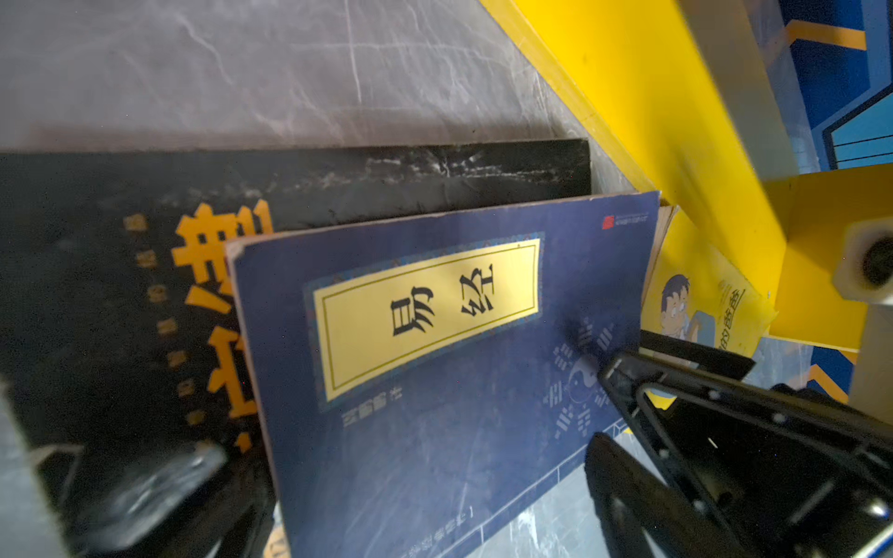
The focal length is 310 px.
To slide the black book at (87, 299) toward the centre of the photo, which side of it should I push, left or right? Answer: Left
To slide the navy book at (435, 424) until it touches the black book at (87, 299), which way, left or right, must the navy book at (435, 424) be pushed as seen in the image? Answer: Left
